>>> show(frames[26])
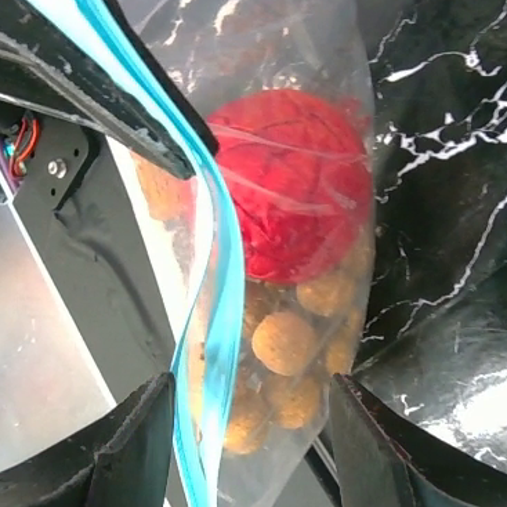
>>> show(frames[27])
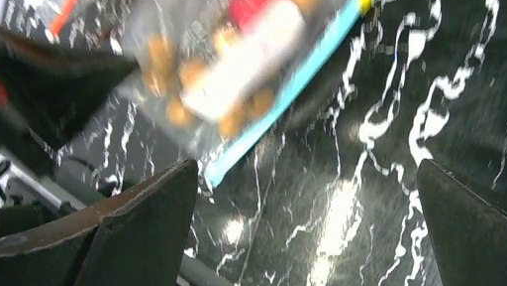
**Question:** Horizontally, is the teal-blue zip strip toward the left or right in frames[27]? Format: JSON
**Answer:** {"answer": "right"}

